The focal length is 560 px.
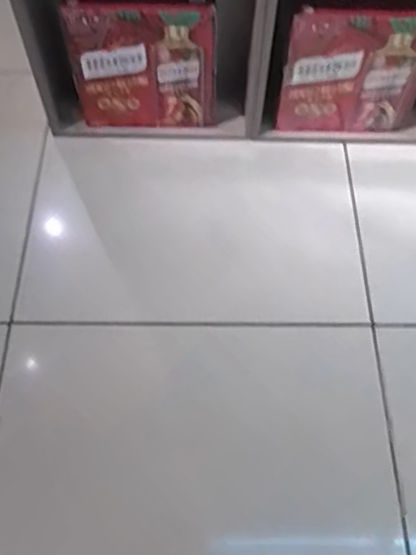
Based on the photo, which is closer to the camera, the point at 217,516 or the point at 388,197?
the point at 217,516

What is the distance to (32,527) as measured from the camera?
927 millimetres

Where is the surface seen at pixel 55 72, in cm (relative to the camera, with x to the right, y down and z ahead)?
(-30.1, -40.3, 112.3)

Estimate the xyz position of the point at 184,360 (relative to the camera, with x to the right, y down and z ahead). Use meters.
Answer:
(-0.040, 0.142, 0.950)

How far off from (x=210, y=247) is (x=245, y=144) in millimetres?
218

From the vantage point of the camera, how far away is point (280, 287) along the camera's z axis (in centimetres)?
105.4

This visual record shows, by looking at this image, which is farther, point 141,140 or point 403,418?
point 141,140

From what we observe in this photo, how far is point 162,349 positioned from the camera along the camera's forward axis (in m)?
0.95

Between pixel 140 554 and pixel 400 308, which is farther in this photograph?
pixel 400 308

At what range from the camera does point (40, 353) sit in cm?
94.1

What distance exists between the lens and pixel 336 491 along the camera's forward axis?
0.87m

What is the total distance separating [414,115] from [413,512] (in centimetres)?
78.1

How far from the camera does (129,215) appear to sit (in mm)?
1136

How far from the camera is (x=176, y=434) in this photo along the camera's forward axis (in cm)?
95.5

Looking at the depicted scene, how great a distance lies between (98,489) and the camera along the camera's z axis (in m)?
0.95

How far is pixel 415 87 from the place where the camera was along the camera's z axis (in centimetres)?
103.2

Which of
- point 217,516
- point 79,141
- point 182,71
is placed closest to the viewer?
point 217,516

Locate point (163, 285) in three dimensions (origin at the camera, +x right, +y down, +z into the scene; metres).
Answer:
(-0.088, 0.017, 1.112)

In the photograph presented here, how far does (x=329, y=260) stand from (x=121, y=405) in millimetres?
459

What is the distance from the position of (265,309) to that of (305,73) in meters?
0.43

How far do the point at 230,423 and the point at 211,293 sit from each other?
0.875 ft

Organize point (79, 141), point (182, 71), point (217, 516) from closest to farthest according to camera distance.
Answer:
point (217, 516) → point (182, 71) → point (79, 141)

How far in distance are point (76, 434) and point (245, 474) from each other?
298 mm
